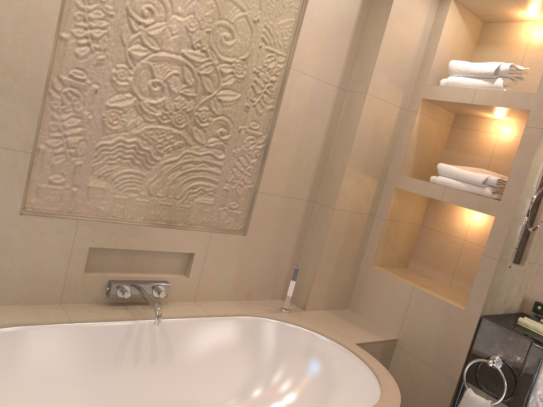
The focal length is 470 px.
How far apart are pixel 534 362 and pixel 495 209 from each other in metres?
0.71

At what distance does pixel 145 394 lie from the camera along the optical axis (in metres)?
1.98

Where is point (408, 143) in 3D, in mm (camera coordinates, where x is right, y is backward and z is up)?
(783, -2697, 345)

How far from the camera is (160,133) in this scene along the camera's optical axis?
2035mm

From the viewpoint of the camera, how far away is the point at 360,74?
2.54 metres

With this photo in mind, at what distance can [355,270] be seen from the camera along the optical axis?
2.83m

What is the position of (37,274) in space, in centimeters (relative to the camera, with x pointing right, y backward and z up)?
(-92, -185, -28)

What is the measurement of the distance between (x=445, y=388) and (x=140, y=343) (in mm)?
1513

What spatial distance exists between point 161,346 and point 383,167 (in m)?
1.56

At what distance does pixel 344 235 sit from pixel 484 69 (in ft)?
3.72

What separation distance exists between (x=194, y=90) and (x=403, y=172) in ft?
4.35

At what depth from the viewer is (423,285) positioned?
8.67ft

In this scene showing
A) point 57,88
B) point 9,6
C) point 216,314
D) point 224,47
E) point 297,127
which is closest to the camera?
point 9,6

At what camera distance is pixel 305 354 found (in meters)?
2.39

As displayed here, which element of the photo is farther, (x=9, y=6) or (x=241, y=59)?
(x=241, y=59)

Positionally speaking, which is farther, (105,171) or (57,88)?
(105,171)

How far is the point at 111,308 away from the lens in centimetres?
202

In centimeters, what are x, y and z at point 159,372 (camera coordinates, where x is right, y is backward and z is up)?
(-48, -203, -73)

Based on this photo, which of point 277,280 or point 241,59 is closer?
point 241,59

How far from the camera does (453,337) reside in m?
2.36

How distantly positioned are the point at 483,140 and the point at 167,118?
1832 mm

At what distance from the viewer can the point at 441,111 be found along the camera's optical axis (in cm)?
281

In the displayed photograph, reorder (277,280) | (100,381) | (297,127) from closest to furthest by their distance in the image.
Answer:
(100,381) → (297,127) → (277,280)
